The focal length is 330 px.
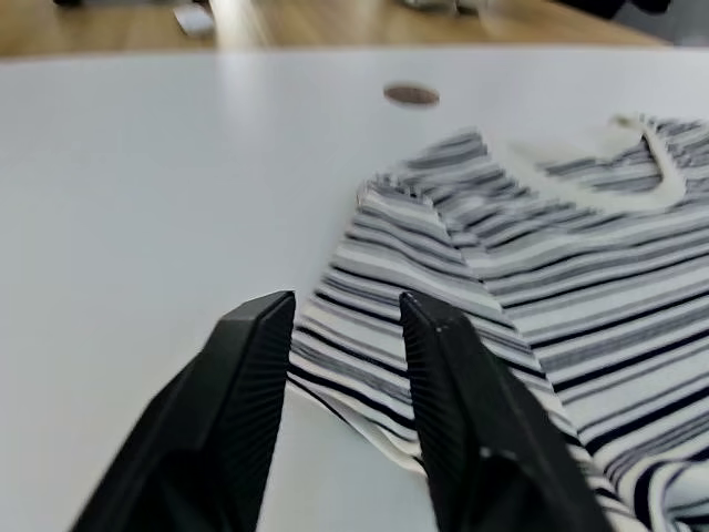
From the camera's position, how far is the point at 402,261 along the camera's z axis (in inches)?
6.86

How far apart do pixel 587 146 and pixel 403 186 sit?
0.168 metres

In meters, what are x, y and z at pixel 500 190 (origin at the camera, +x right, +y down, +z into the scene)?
(0.093, -0.063, 0.218)

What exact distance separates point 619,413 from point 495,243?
0.097m

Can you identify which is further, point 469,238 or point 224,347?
point 469,238

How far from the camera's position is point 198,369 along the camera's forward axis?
6.2cm

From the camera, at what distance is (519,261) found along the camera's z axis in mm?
181

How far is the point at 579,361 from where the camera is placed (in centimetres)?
14.6

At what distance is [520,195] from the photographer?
21.6 centimetres

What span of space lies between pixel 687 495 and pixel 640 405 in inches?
1.34

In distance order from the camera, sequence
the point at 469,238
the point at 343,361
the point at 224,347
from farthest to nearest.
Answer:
the point at 469,238
the point at 343,361
the point at 224,347

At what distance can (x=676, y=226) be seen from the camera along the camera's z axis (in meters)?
0.211

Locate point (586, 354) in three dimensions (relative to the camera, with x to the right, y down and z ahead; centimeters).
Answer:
(10.1, 3.0, 14.8)

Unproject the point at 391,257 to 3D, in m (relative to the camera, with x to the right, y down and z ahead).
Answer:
(0.018, -0.015, 0.175)

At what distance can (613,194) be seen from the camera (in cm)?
22.5

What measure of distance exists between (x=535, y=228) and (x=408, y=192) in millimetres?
77

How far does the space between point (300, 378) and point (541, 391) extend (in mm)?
97

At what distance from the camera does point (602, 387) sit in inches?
5.49

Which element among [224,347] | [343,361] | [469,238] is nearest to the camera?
[224,347]

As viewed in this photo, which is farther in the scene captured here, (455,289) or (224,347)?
(455,289)

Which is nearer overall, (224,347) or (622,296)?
(224,347)

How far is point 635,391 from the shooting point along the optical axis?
0.456 ft

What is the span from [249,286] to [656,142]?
344 mm
